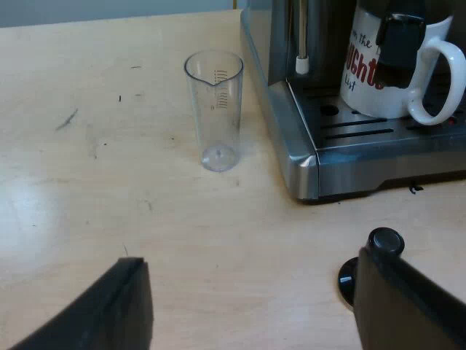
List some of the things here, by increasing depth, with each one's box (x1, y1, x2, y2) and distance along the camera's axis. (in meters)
- black coffee tamper: [338, 228, 405, 306], 0.311 m
- clear plastic measuring cup: [184, 50, 244, 172], 0.406 m
- white mug: [340, 7, 466, 125], 0.412 m
- silver espresso machine: [241, 0, 466, 201], 0.440 m

